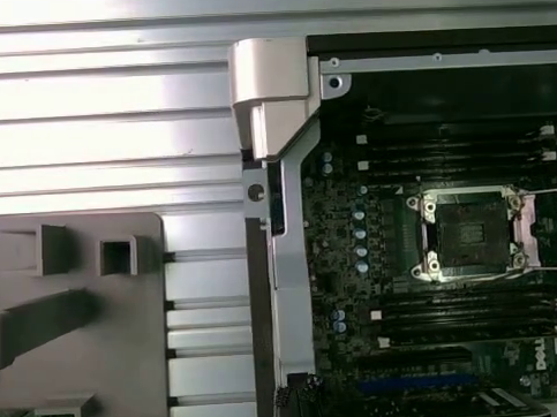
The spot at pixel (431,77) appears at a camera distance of 24 centimeters.
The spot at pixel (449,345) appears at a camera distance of 36 centimeters.
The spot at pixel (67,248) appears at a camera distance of 37 centimeters.
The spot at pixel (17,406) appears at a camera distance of 36 centimeters.
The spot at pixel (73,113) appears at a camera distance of 38 centimeters.
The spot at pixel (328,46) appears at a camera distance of 22 centimeters.
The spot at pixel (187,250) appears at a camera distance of 38 centimeters.
